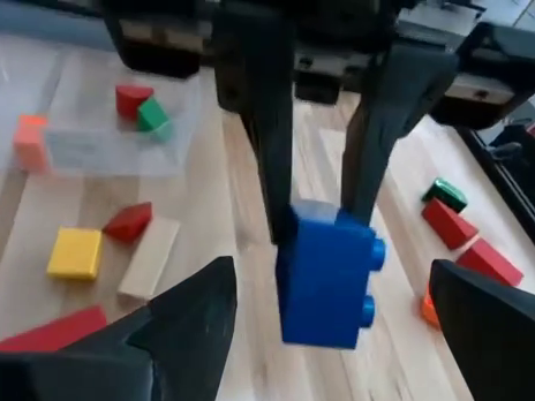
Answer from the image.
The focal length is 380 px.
toward the red block located at x=52, y=335, the camera-relative depth direction for the blue block located at x=332, y=254: farther
Looking at the red block located at x=52, y=335, you'd find the gripper off to the right in this shot.
From the camera's view, relative to the red block located at x=52, y=335, the blue block located at x=332, y=254 is on the right.
Left/right direction to push the blue block located at x=332, y=254 to the small yellow brick located at x=75, y=254: left.
